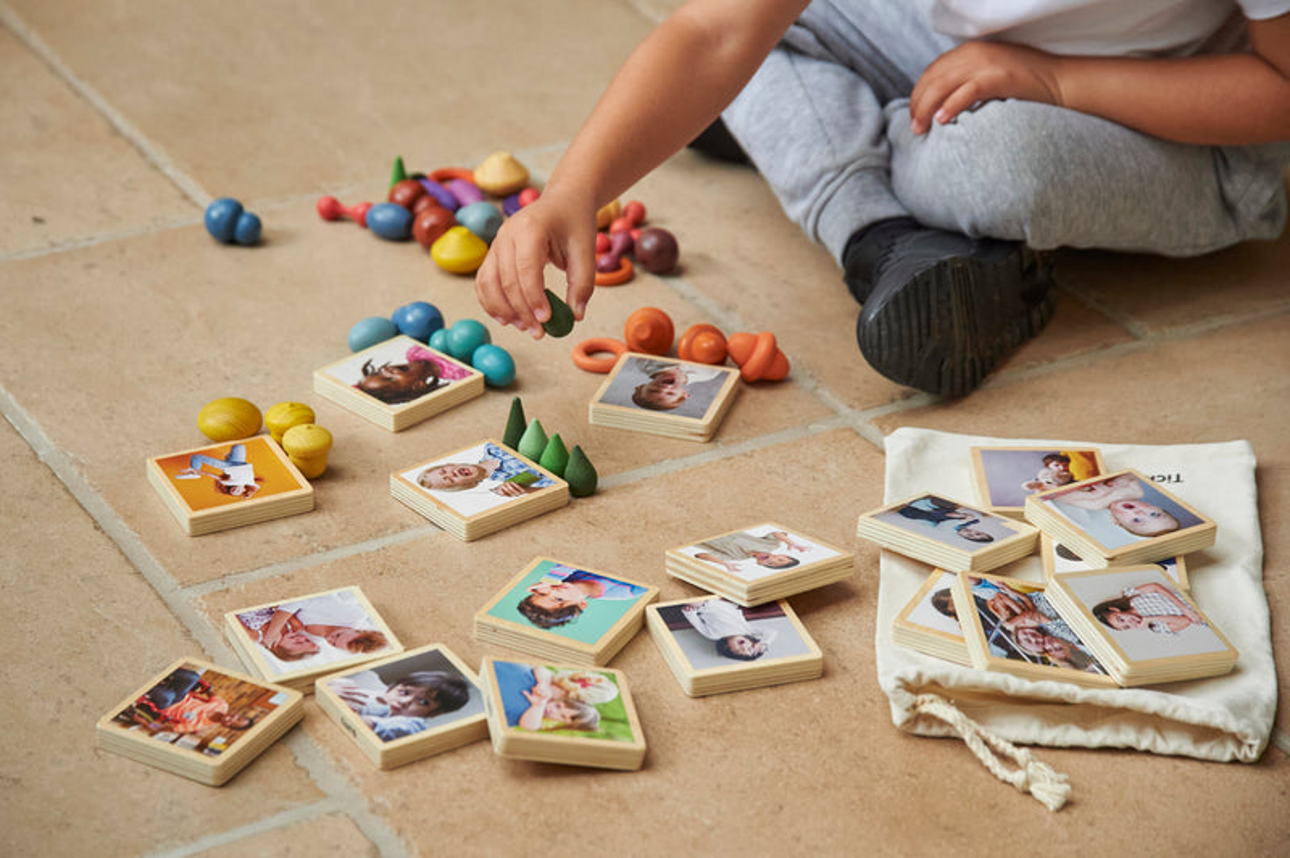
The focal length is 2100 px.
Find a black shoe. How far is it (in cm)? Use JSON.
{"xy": [950, 308], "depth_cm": 107.2}
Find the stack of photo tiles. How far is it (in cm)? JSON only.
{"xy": [200, 721], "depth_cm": 85.6}
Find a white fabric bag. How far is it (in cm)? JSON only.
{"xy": [1076, 707], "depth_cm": 88.4}
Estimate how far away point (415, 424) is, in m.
1.07
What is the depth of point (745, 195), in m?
1.33
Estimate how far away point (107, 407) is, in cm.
107.3
